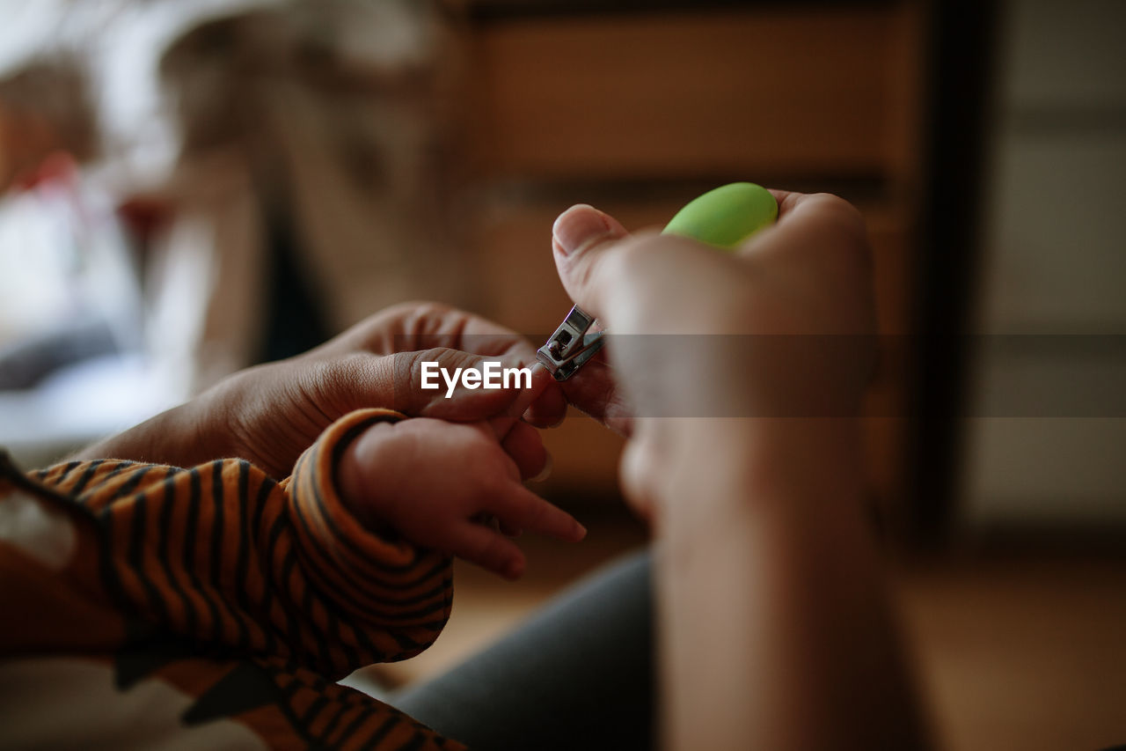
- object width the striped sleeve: 7 centimetres
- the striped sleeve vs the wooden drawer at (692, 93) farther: the wooden drawer
